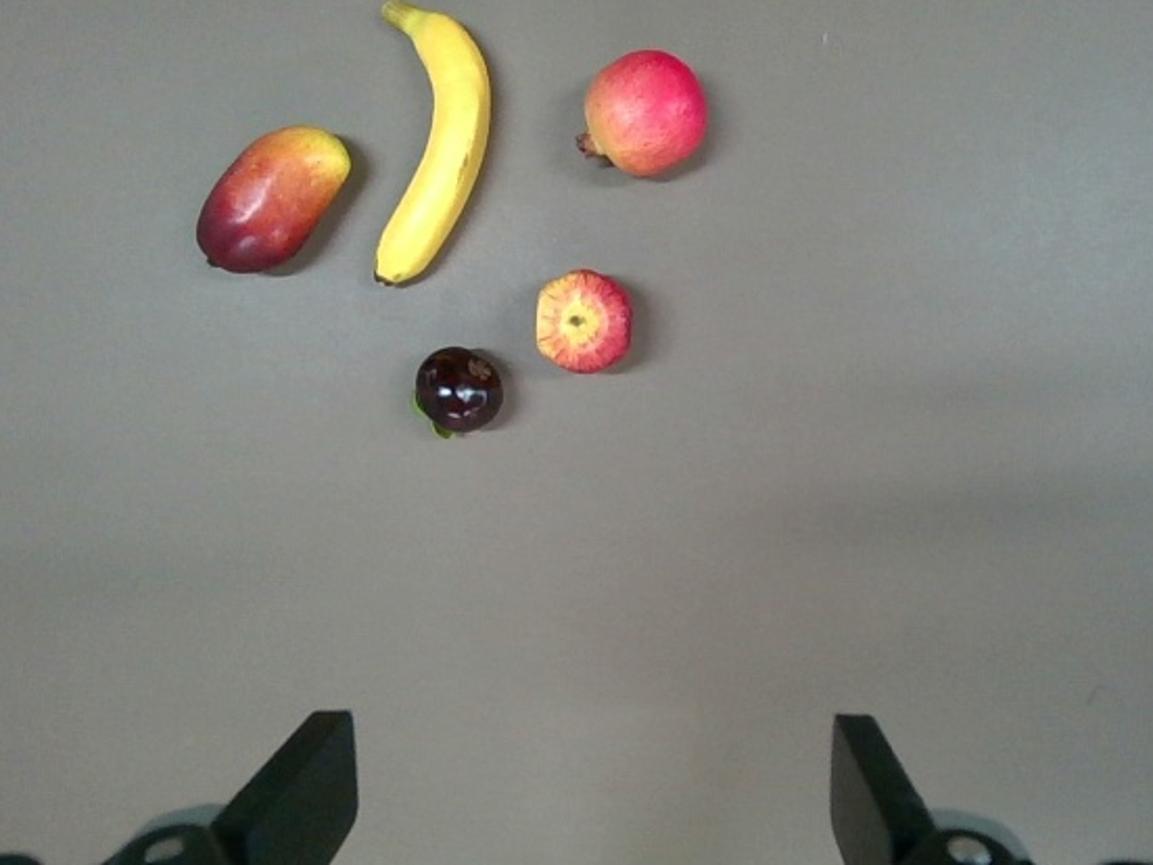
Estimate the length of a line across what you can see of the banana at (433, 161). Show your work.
Real size ≈ 16.5 cm
Edge pixels: (430, 263), (438, 13)
Apparent size = √((438 − 430)² + (263 − 13)²) = 250 px
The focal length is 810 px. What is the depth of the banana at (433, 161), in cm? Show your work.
Depth = focal length × real size ÷ apparent size = 810 × 16.5 ÷ 250 = 53.5 cm
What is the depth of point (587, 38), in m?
0.56
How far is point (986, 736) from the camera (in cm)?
63.1
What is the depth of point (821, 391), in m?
0.59
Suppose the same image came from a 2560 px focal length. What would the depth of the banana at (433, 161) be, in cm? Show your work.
Depth = focal length × real size ÷ apparent size = 2560 × 16.5 ÷ 250 = 169.0 cm
